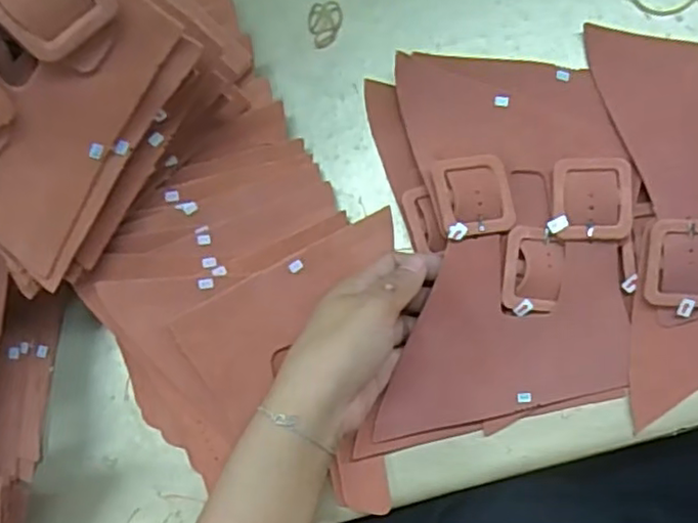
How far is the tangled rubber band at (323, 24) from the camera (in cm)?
45.0
